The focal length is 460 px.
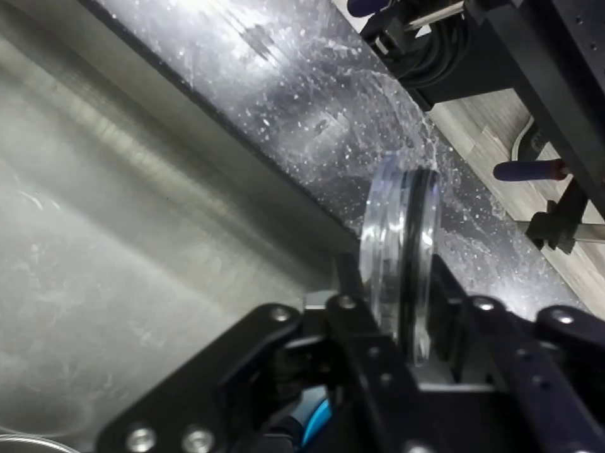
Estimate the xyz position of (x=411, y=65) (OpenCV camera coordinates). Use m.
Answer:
(0.092, -0.137, 0.391)

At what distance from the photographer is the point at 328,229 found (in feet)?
0.91

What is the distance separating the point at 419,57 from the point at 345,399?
1.132ft

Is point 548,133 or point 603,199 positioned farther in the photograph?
point 603,199

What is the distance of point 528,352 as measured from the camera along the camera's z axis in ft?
0.32

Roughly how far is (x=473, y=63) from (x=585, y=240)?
0.666 feet

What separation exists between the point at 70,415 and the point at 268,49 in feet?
0.93

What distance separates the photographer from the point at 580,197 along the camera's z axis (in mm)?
454

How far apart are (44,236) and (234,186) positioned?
0.420 ft

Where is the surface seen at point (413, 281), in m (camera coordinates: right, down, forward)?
(0.037, 0.018, 0.152)

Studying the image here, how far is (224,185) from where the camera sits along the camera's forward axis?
33.7 cm

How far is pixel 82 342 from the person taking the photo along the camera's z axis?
32.5 centimetres

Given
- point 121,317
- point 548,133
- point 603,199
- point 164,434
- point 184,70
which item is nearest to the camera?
point 164,434

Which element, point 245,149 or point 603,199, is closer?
point 245,149

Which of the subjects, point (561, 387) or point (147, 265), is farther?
point (147, 265)

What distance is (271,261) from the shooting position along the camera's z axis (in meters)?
0.38

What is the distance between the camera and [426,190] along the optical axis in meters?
0.15

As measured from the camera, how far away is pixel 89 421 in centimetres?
33.6

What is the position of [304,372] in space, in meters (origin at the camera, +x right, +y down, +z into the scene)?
(0.000, 0.038, 0.121)

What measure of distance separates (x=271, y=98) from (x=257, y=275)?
18.4 centimetres

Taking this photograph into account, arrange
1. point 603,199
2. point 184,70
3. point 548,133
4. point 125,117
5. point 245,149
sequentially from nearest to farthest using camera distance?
point 184,70 < point 245,149 < point 125,117 < point 548,133 < point 603,199

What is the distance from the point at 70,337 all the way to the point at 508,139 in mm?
1533

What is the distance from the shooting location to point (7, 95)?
0.901ft
